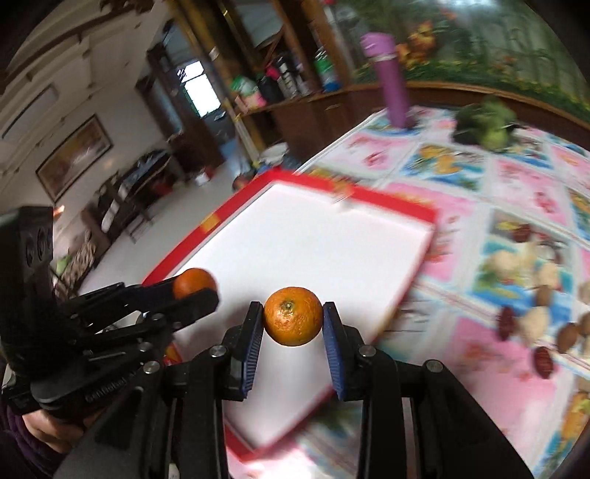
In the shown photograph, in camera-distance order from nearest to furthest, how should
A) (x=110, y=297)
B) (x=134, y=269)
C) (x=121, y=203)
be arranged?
(x=110, y=297)
(x=134, y=269)
(x=121, y=203)

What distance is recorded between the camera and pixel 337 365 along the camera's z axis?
75mm

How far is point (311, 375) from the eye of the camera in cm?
14.1

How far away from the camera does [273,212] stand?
28.9 cm

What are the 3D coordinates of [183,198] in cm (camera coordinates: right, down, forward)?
(-151.0, -70.2, 285.5)

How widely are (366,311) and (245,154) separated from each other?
2.229m

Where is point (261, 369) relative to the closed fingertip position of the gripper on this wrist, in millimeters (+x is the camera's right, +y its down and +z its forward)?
(-24, 54, 25)

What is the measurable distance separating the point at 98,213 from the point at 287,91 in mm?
3972

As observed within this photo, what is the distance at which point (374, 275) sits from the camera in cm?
18.1

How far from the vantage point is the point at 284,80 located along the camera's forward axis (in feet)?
4.389

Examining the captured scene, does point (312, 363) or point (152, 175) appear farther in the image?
point (152, 175)

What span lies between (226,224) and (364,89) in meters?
1.228

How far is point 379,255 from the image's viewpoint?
19.3 centimetres

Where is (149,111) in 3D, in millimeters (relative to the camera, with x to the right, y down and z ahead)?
(-2935, -2818, 3330)

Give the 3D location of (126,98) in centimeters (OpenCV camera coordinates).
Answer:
(-333.7, -304.4, 286.6)

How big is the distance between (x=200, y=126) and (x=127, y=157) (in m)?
1.959

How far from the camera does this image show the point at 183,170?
3584mm

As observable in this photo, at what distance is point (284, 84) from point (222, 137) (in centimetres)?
277.9

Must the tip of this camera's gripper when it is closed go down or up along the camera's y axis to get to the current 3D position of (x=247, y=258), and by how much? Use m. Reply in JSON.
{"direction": "up", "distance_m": 0.026}

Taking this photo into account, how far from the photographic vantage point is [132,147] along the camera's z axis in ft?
11.113

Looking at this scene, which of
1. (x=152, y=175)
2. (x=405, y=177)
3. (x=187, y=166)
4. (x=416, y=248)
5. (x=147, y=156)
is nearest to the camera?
(x=416, y=248)

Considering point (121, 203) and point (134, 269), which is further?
point (121, 203)

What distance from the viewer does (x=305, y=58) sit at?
41.55 inches

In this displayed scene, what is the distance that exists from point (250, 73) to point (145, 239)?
2249mm

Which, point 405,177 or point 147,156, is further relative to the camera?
point 147,156

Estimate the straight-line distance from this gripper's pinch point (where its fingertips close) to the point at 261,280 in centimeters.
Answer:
9.2

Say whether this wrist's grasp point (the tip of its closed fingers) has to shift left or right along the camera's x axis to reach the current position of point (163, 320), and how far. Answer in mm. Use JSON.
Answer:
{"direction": "left", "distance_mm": 63}
